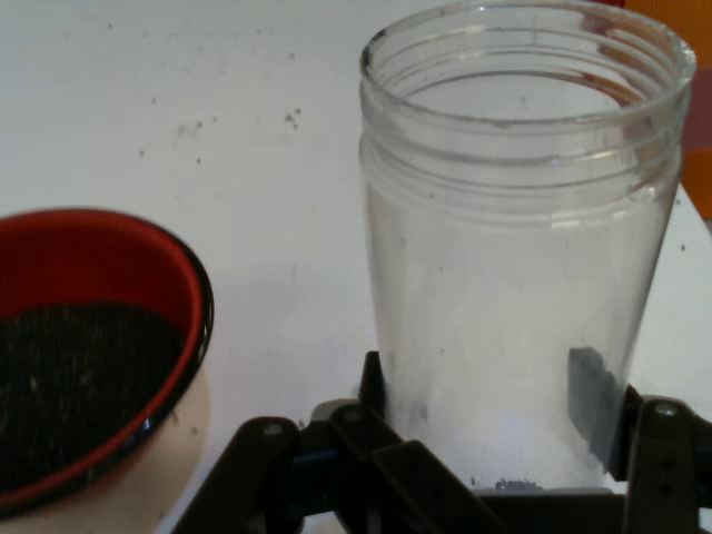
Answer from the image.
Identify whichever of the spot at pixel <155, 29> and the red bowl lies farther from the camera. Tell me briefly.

The spot at pixel <155, 29> is farther.

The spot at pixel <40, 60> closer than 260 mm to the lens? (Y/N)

N

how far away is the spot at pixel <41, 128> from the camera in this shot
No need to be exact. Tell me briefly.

Roughly 480 mm.

